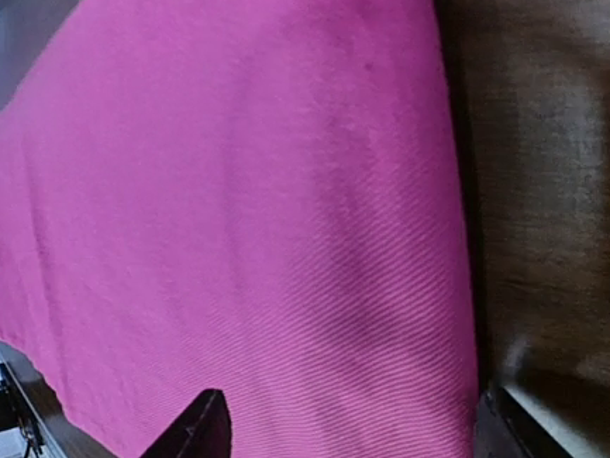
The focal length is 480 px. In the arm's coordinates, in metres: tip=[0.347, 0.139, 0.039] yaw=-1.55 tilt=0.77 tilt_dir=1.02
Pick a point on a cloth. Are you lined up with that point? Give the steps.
Cloth: at (226, 137)
Going straight down, the gripper lands at: (381, 399)
Offset right in the picture ≈ -0.055 m
Offset up in the picture ≈ 0.062 m
Picture right, in the arm's axes = (cos(yaw), sin(yaw)) = (cos(-1.55), sin(-1.55)) = (0.021, -1.000)
Picture up, in the arm's axes = (-sin(yaw), cos(yaw)) = (1.000, 0.021)
Move = offset right × picture right + offset up × picture up = -0.055 × (0.021, -1.000) + 0.062 × (1.000, 0.021) = (0.061, 0.056) m
Target = tip + move = (0.347, 0.139) + (0.061, 0.056) = (0.408, 0.195) m
Length of the move = √(0.061² + 0.056²) = 0.083 m
Lined up (within 0.02 m)? 0.083 ≥ 0.02, so no
